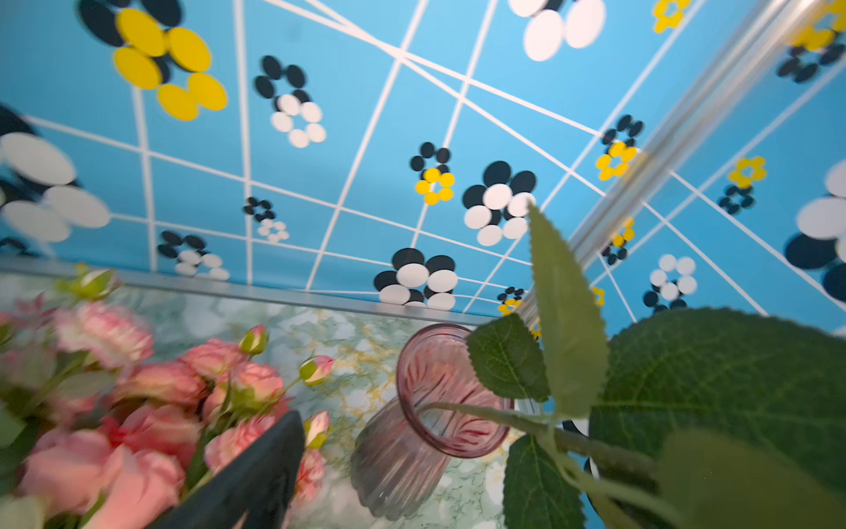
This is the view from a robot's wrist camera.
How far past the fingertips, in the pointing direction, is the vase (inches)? 3.9 inches
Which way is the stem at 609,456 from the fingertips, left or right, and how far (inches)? right: 1.5 inches
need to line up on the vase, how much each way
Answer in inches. left: 1.2 inches, then down: 6.3 inches
